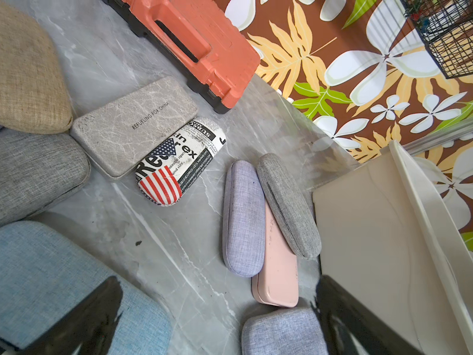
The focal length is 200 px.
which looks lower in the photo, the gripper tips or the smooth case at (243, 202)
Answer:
In the photo, the gripper tips appear lower than the smooth case at (243, 202).
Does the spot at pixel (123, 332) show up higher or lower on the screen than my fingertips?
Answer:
In the 2D image, the spot at pixel (123, 332) appears lower than the fingertips.
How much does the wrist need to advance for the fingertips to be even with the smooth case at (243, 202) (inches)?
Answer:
Roughly 6.7 in ahead of the tips.
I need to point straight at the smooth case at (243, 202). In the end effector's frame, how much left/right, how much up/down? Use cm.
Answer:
The gripper should go 3.7 cm to the right and 7.0 cm down.
